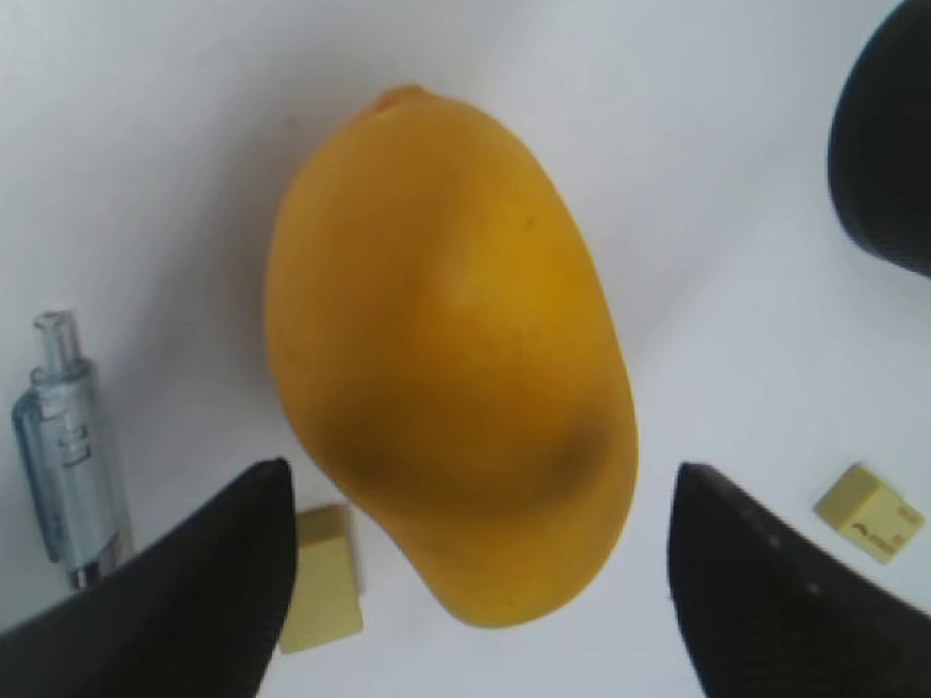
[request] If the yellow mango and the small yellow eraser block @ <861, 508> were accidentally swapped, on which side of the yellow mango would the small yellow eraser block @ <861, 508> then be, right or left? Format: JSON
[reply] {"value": "left"}
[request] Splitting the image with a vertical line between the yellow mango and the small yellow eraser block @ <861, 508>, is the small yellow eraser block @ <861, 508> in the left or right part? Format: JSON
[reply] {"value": "right"}
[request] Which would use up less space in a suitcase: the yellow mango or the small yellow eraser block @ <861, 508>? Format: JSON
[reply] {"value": "the small yellow eraser block"}
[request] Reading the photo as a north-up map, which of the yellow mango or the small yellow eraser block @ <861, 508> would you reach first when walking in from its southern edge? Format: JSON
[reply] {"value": "the small yellow eraser block"}
